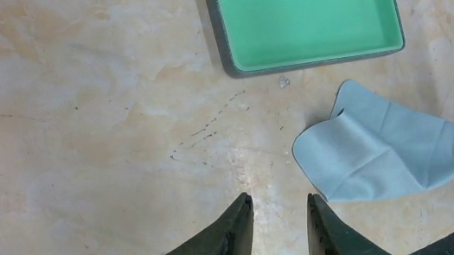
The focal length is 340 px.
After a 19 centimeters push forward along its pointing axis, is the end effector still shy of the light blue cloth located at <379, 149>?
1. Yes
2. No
2
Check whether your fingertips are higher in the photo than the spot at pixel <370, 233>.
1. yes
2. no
1
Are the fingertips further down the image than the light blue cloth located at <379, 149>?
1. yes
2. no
1
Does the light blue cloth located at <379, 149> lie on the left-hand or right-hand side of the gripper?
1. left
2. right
2
